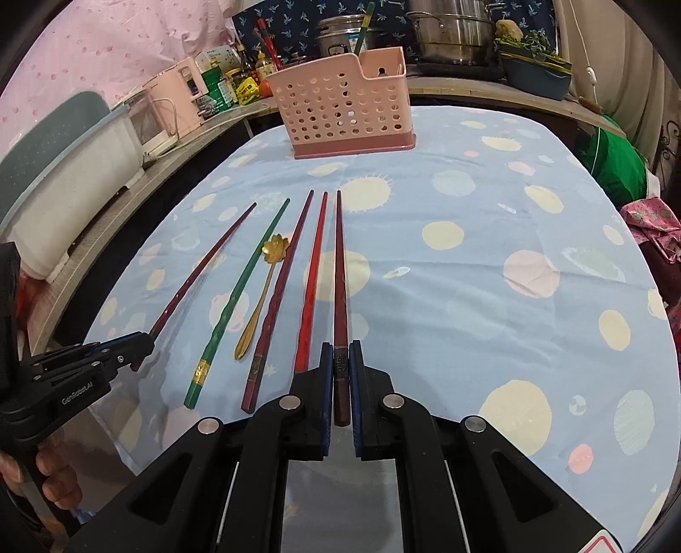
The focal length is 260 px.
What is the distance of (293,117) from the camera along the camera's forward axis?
31.8 cm

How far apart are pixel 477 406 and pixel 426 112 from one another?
50.8 centimetres

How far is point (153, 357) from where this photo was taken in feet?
0.637

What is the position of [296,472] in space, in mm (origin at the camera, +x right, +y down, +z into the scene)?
(-26, 105, 120)

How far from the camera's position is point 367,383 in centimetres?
9.0

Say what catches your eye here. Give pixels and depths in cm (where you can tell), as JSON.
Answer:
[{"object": "basket", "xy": [349, 115], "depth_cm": 29.5}, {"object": "green bag", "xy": [612, 166]}, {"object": "table", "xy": [510, 238], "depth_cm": 18.3}]

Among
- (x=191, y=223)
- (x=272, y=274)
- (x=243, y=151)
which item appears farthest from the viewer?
(x=243, y=151)

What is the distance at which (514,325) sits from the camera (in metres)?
0.142

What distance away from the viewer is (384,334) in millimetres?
163

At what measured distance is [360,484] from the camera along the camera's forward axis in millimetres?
110

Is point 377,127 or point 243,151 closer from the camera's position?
point 377,127

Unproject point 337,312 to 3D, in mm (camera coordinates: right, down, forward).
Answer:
(-3, 17, 171)

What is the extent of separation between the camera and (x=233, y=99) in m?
0.803

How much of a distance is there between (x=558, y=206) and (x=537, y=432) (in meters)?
0.220

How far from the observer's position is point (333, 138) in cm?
32.8

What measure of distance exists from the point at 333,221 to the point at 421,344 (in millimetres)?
146

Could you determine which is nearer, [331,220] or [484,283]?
[484,283]

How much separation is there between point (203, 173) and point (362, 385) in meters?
0.730
